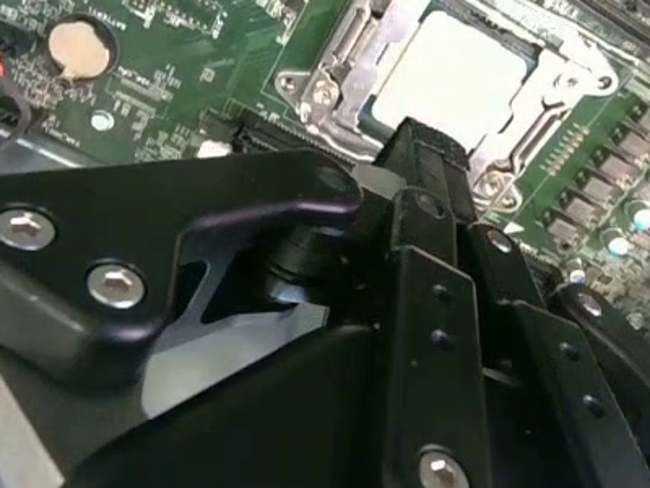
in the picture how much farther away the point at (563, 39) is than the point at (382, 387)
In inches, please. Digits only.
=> 5.1
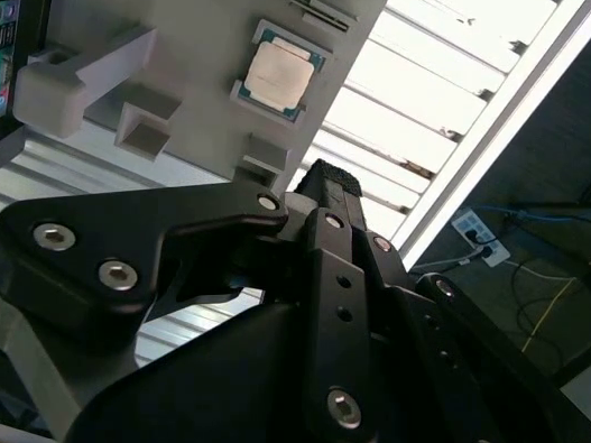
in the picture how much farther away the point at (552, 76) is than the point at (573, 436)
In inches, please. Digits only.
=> 9.6
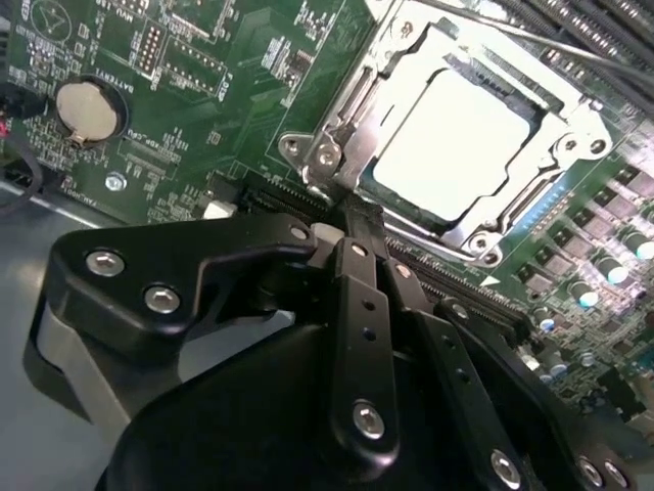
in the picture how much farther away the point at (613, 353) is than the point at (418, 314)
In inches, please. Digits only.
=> 3.8
